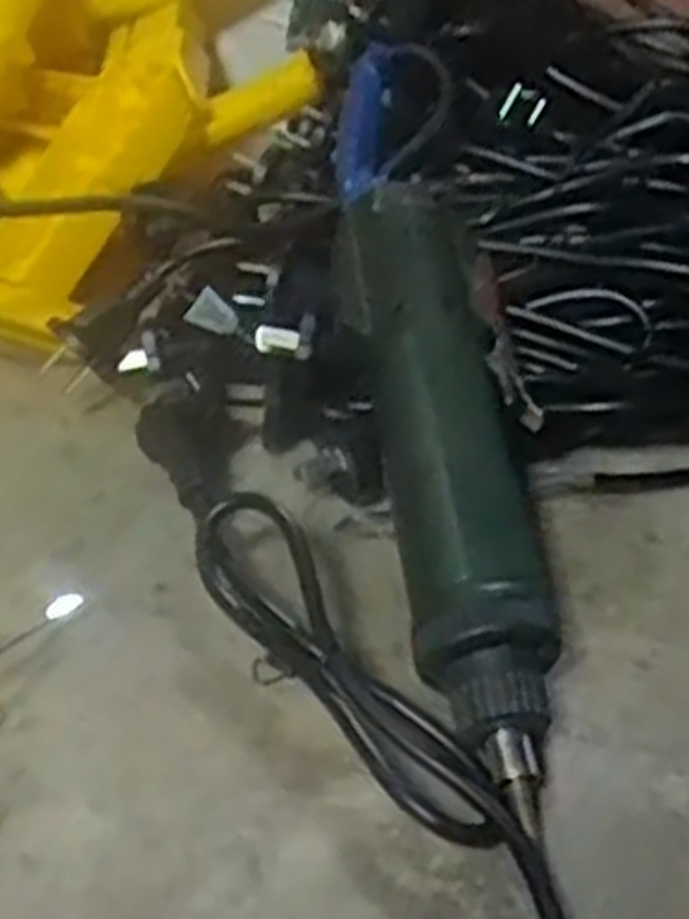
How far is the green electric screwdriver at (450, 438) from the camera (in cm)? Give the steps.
Edge pixels: (370, 44), (539, 831)
Physical size across the line of sight ≈ 26.7 cm
Size in the image = √((539 - 370)² + (831 - 44)²) = 805 px
Focal length ≈ 1260 px
Depth = focal length × physical size / size in the image = 1260 × 26.7 / 805 = 41.8 cm
